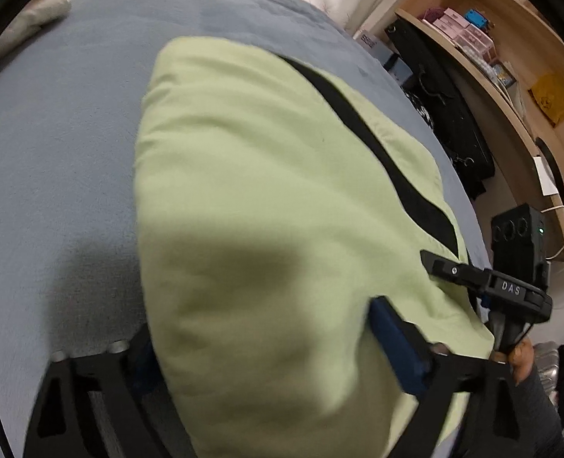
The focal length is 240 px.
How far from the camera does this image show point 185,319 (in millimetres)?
65

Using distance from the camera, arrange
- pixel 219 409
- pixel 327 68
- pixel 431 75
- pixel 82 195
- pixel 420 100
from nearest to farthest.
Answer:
pixel 219 409
pixel 82 195
pixel 327 68
pixel 431 75
pixel 420 100

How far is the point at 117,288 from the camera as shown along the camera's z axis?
0.087 meters

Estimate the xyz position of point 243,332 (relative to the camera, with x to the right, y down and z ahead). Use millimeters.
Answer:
(-12, 32, 68)

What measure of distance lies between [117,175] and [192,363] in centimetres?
10.6

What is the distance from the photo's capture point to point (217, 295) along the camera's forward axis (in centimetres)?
6.9

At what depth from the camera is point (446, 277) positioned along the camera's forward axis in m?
0.151

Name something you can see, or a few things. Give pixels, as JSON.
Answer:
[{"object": "grey-blue bed", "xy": [46, 157]}, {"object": "wooden shelf", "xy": [528, 65]}]

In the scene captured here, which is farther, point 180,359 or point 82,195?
point 82,195

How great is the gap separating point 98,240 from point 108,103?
0.101 meters

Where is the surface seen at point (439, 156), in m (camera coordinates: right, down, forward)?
(0.335, -0.154, 0.407)

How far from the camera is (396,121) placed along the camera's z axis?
35.0 centimetres

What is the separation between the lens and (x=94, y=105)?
10.8 cm

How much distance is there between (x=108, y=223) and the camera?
3.83 inches

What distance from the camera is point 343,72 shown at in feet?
1.108

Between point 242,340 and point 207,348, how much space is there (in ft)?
0.038

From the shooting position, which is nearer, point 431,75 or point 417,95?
point 431,75

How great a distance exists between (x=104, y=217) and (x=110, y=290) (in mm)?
39
